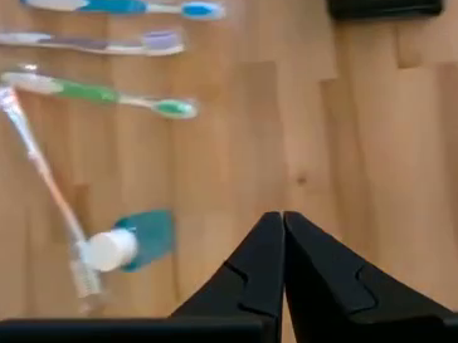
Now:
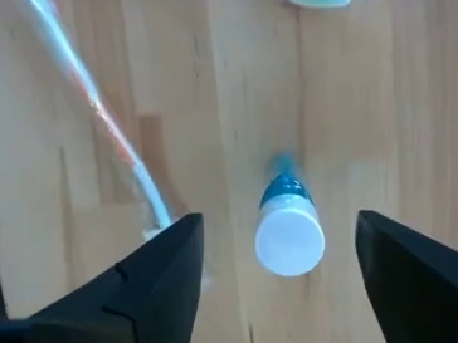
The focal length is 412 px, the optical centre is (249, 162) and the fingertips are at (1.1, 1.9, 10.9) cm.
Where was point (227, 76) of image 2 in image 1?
[127, 159]
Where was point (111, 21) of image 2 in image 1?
[61, 128]
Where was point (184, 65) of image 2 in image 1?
[102, 153]
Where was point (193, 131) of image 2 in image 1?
[106, 194]
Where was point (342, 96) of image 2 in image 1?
[197, 172]
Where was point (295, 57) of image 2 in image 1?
[167, 148]
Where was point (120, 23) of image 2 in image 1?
[66, 129]
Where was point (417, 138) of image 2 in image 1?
[246, 199]
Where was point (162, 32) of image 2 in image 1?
[90, 133]
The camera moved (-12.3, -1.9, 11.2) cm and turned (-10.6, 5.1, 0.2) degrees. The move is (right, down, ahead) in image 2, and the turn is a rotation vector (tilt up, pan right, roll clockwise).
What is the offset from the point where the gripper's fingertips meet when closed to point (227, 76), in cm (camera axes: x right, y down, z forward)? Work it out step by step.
Same point in image 1: (127, 159)
Lens distortion: small
With the camera's turn undone = (127, 159) rotated by (10.6, -5.1, -0.2) degrees = (83, 81)
Parallax in x = 83 - 227 = -144 px
Pixels from centre = 83 - 249 = -166 px
Depth = (focal length * move right - pixels from centre * move ahead) / parallax = (412 * (-12.3) - (-166) * 11.2) / (-144) = (-5067.6 - (-1859.2)) / (-144) = -3208.4 / (-144) = 22.3 cm
Right of the camera = (x - centre x) * depth / focal length = (227 - 249) * 22.3 / 412 = -1.2 cm
Down from the camera = (y - centre y) * depth / focal length = (76 - 162) * 22.3 / 412 = -4.7 cm
Offset = (right, down, depth) - fingertips = (-1.2, -4.7, 22.3) - (1.1, 1.9, 10.9) = (-2.3, -6.6, 11.4) cm
Would closing now pinch that exact spot? no
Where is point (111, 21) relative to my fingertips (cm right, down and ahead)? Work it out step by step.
Same point in image 1: (61, 128)
Lens distortion: small
With the camera's turn undone = (61, 128) rotated by (10.6, -5.1, -0.2) degrees = (7, 46)
Parallax in x = 7 - 111 = -104 px
Pixels from centre = 7 - 249 = -242 px
Depth = (focal length * move right - pixels from centre * move ahead) / parallax = (412 * (-12.3) - (-242) * 11.2) / (-104) = (-5067.6 - (-2710.4)) / (-104) = -2357.2 / (-104) = 22.7 cm
Right of the camera = (x - centre x) * depth / focal length = (111 - 249) * 22.7 / 412 = -7.6 cm
Down from the camera = (y - centre y) * depth / focal length = (21 - 162) * 22.7 / 412 = -7.8 cm
Offset = (right, down, depth) - fingertips = (-7.6, -7.8, 22.7) - (1.1, 1.9, 10.9) = (-8.7, -9.7, 11.8) cm
Would closing now pinch that exact spot? no
